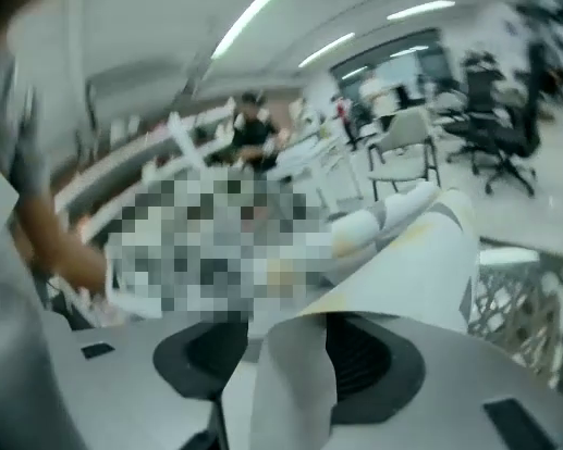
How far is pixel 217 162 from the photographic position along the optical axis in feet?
7.55

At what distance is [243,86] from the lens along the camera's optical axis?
297.2 cm

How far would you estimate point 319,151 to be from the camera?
1.19 meters

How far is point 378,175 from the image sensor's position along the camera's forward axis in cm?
109.2

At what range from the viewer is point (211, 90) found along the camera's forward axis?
2.50 metres

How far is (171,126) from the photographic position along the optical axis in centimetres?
173.4

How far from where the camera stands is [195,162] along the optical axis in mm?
1948

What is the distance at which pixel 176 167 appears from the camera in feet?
6.13

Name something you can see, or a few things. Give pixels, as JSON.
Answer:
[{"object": "mesh table", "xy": [530, 295]}, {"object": "tablecloth", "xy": [427, 262]}]

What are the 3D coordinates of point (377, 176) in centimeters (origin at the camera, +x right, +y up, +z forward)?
(70.6, 35.9, 108.7)
